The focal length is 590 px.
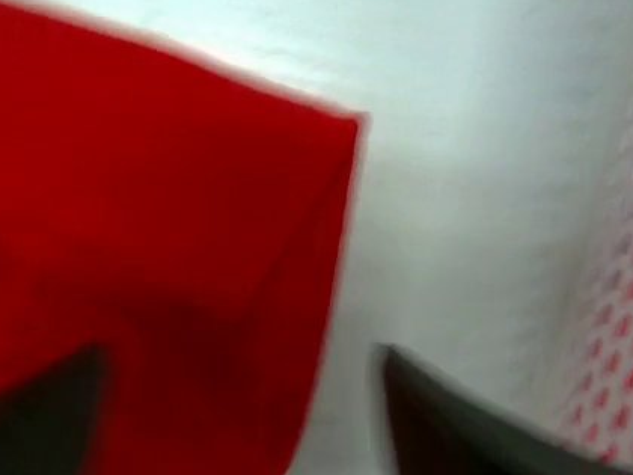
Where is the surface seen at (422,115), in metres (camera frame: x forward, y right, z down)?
(0.197, 0.034, -0.039)

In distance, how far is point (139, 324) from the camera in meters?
0.183

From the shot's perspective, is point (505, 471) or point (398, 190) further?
point (398, 190)

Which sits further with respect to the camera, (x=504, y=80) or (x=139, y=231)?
(x=504, y=80)

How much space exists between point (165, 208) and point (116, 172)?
0.058 feet

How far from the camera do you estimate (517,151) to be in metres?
0.204

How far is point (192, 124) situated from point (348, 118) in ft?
0.163

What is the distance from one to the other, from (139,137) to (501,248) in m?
0.125

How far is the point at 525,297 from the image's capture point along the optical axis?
212 millimetres

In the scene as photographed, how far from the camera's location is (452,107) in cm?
19.8

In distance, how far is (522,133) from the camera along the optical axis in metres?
0.203

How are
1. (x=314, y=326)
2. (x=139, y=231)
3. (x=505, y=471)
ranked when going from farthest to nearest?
1. (x=314, y=326)
2. (x=139, y=231)
3. (x=505, y=471)

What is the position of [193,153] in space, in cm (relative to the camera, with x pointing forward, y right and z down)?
(17.8, -3.7, -2.5)

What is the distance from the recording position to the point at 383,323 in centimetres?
20.5

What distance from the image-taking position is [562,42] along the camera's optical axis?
20.1cm

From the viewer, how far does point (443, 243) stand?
204 millimetres

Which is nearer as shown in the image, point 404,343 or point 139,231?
point 139,231

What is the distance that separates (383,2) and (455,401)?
0.436 feet

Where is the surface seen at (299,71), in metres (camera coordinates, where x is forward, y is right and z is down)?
(0.189, -0.006, -0.051)

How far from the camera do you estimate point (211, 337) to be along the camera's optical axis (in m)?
0.188

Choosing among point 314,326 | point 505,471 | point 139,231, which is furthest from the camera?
point 314,326

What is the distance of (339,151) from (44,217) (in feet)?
0.306
